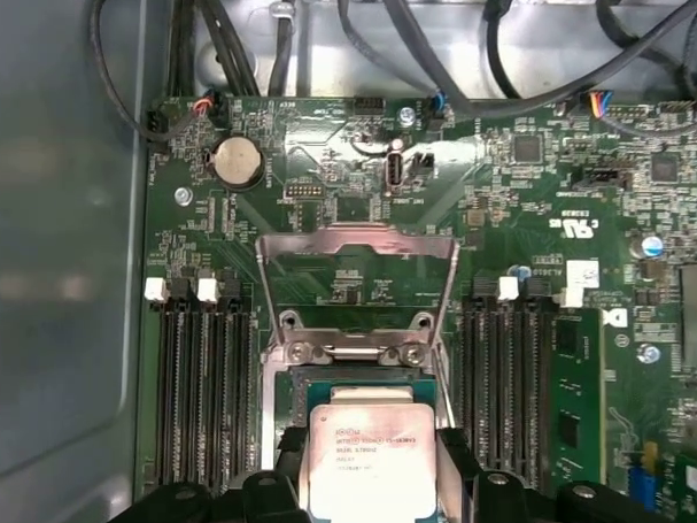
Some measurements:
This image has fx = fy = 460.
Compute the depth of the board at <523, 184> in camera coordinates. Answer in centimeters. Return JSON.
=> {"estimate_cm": 19.3}
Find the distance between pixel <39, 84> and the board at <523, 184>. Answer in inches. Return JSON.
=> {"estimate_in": 6.9}
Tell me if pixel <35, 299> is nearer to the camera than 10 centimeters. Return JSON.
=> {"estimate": false}
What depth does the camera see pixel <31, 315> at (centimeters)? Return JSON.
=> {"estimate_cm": 12.9}
